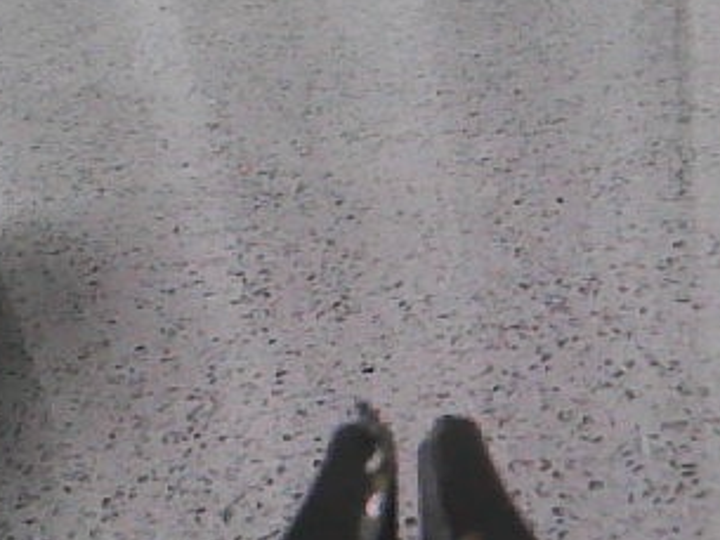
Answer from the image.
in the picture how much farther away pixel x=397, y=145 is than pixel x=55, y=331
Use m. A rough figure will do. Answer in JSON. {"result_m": 0.06}
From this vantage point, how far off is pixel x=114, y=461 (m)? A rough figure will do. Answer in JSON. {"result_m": 0.25}
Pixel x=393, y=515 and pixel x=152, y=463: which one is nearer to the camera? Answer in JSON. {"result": "pixel x=393, y=515"}
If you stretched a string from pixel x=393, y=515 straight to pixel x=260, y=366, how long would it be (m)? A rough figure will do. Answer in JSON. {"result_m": 0.18}
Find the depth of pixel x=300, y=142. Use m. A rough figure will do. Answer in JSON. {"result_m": 0.38}
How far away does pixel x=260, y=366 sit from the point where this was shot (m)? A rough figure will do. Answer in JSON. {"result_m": 0.27}
